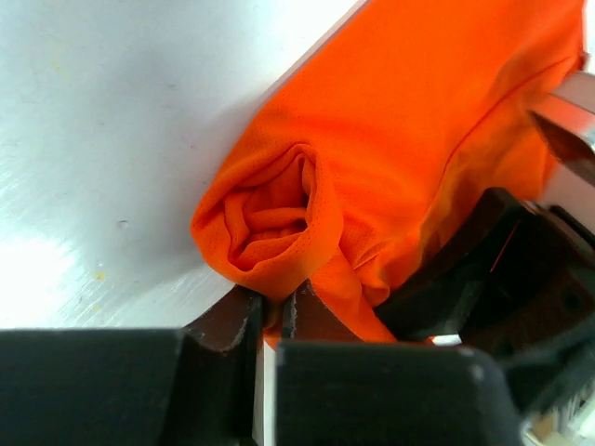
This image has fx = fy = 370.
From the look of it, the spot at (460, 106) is 18.0 cm from the camera.
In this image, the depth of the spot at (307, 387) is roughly 3.1 cm.
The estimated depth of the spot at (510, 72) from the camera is 19.0 cm.
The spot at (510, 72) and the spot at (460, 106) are 3.9 cm apart.
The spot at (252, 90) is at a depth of 13.3 cm.
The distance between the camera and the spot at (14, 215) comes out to 11.0 cm.
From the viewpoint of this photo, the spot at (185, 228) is 14.2 cm away.
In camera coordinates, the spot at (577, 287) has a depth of 13.7 cm.
